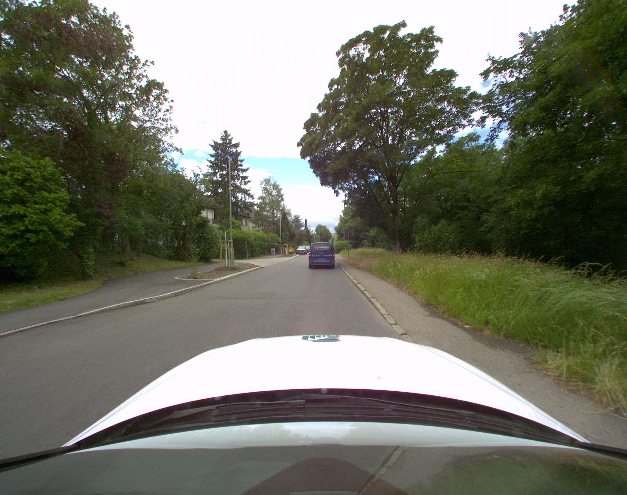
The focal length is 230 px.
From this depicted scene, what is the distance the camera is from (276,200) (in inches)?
1983

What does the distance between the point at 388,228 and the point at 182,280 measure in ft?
52.4

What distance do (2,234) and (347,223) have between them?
1827 inches

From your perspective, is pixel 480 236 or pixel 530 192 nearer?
pixel 530 192

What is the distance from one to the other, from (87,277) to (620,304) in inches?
600

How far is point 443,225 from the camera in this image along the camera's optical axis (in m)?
23.6

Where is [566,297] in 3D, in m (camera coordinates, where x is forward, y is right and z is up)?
(3.62, 3.84, -0.78)

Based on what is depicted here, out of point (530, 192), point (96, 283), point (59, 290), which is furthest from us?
point (530, 192)

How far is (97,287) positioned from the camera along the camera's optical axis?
331 inches

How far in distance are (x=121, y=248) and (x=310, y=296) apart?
44.2ft

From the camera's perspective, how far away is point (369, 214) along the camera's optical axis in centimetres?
2023

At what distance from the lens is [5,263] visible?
24.2 feet

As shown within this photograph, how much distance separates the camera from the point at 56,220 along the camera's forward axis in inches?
306

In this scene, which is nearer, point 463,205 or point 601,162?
point 601,162

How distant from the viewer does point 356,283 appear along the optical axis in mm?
9020

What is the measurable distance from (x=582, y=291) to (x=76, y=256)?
18.2 m

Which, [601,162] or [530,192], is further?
[530,192]

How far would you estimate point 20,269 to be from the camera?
8.30 meters

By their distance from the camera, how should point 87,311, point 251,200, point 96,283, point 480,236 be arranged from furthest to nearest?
point 251,200, point 480,236, point 96,283, point 87,311

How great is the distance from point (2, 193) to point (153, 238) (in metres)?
10.7

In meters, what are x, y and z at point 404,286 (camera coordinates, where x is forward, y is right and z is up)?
(8.15, 3.02, -1.37)

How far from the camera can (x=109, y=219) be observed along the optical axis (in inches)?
434

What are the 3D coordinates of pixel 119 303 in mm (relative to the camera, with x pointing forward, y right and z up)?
(6183, -5234, -1504)
